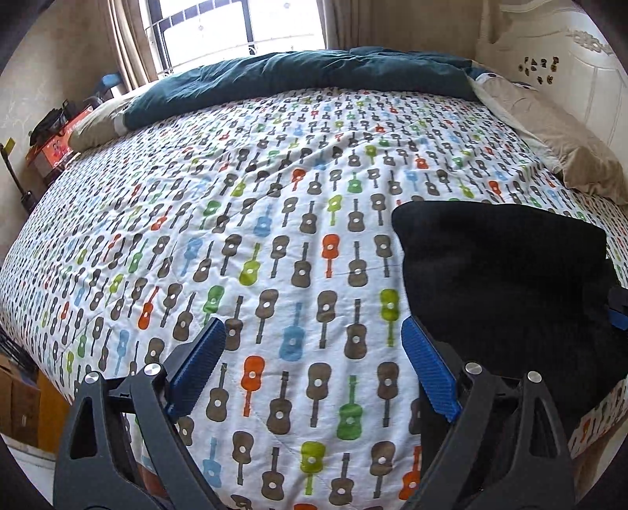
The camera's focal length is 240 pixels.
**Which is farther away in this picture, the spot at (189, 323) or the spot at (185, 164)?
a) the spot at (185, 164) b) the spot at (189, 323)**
a) the spot at (185, 164)

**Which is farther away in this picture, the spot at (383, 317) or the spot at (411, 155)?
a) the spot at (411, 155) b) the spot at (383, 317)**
a) the spot at (411, 155)

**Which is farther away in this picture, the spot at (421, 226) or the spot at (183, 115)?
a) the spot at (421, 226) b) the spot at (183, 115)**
b) the spot at (183, 115)

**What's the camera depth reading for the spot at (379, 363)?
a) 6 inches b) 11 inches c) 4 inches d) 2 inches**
a) 6 inches

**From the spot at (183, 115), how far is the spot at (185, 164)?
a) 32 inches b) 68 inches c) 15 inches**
c) 15 inches

